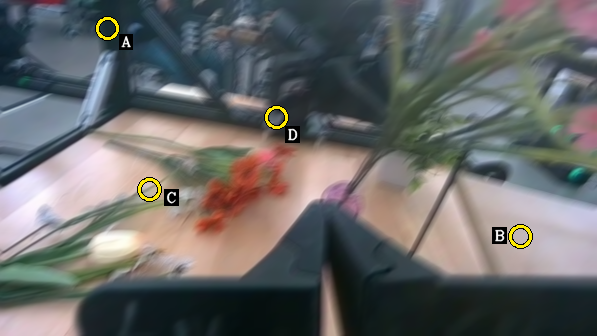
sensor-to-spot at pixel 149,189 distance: 405 mm
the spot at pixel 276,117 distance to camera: 639 mm
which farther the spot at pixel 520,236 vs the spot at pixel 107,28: the spot at pixel 107,28
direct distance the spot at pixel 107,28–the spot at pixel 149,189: 342 mm
